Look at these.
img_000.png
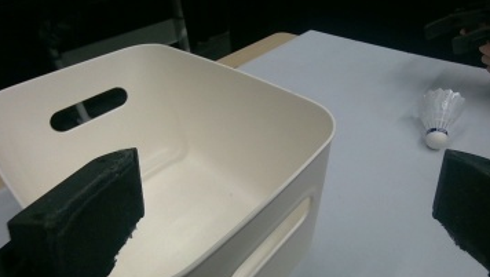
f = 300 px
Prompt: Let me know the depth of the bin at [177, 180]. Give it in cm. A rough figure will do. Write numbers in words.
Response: Thirty-seven centimetres

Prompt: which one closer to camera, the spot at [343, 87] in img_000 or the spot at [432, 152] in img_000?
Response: The spot at [432, 152] in img_000

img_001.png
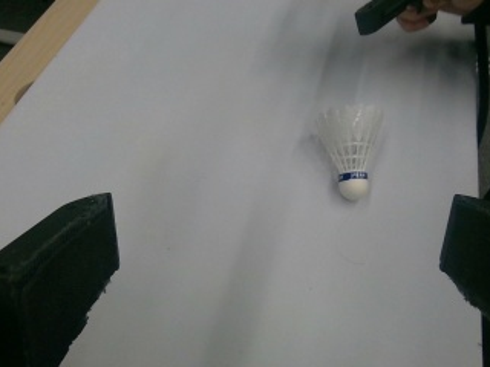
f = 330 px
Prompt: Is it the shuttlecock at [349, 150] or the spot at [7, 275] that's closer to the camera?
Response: The spot at [7, 275]

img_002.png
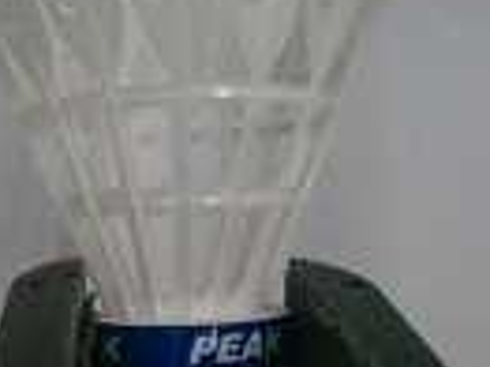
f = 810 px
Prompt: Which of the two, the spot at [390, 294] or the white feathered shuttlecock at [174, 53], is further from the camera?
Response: The spot at [390, 294]

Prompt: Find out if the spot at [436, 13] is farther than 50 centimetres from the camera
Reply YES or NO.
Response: NO

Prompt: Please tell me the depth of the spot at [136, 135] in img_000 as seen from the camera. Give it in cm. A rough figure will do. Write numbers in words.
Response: Thirty-eight centimetres

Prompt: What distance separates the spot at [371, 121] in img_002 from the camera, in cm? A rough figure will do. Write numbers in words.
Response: Nineteen centimetres

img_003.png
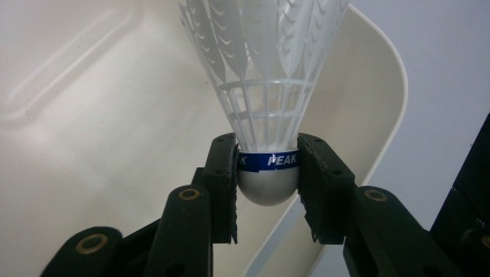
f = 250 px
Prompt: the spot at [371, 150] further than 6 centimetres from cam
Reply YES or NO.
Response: YES

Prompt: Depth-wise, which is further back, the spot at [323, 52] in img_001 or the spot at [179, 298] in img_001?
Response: The spot at [323, 52] in img_001

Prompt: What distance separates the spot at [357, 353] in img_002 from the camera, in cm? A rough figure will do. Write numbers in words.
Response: Eight centimetres

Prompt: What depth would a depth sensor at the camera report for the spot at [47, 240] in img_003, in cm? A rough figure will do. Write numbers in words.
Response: Twenty-one centimetres

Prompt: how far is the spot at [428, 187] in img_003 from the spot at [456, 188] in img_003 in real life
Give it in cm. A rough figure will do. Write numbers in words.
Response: Four centimetres

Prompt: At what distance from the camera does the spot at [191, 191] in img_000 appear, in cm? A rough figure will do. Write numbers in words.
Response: Thirty-six centimetres

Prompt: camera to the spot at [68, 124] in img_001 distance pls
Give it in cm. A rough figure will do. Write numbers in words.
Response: Thirty-eight centimetres

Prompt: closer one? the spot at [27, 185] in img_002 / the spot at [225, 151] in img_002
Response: The spot at [225, 151] in img_002

